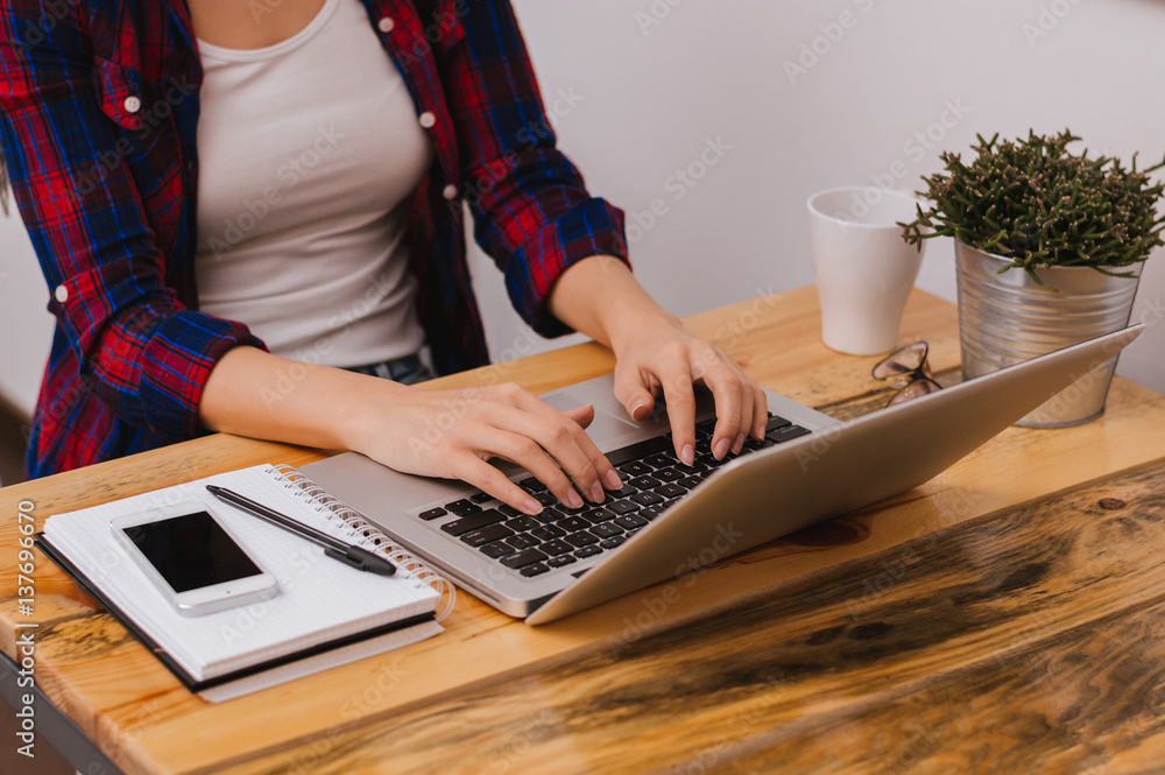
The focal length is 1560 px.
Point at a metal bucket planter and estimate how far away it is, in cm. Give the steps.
Location: (1039, 325)
Opposite edges: (958, 281), (1114, 365)
Size in pixels = √((1114 - 958)² + (365 - 281)²) = 177 px
True size ≈ 11.0 cm
Depth = focal length × true size / size in pixels = 1560 × 11.0 / 177 = 96.9 cm
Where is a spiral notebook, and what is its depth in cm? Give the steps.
Location: (272, 626)
Opposite edges: (41, 545), (450, 608)
Size in pixels = √((450 - 41)² + (608 - 545)²) = 414 px
True size ≈ 19.9 cm
Depth = focal length × true size / size in pixels = 1560 × 19.9 / 414 = 75.0 cm
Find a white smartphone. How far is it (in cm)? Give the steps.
Location: (193, 558)
Opposite edges: (118, 518), (268, 598)
Size in pixels = √((268 - 118)² + (598 - 518)²) = 170 px
True size ≈ 8.4 cm
Depth = focal length × true size / size in pixels = 1560 × 8.4 / 170 = 77.1 cm
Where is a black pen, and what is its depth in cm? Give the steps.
Location: (309, 534)
Opposite edges: (206, 485), (393, 573)
Size in pixels = √((393 - 206)² + (573 - 485)²) = 207 px
True size ≈ 10.3 cm
Depth = focal length × true size / size in pixels = 1560 × 10.3 / 207 = 77.6 cm
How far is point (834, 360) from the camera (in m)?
1.080
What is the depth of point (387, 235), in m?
1.268
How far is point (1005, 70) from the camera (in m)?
1.184
